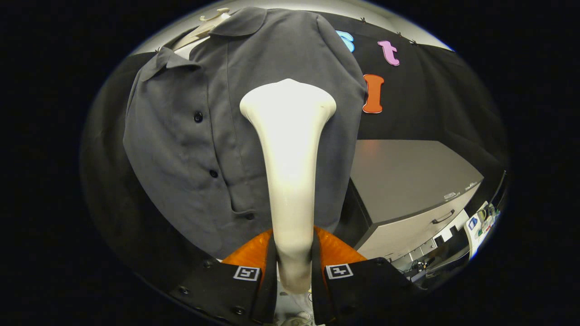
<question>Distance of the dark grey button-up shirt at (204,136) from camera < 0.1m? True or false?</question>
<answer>False</answer>
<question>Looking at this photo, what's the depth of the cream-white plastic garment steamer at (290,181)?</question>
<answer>It's 11.4cm away.</answer>
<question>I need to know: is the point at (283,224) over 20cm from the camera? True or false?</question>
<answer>False</answer>
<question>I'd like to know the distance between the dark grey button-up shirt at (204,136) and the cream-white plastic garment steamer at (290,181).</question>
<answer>roughly 16.1cm</answer>
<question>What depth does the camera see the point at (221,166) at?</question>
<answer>Its depth is about 20.9cm.</answer>
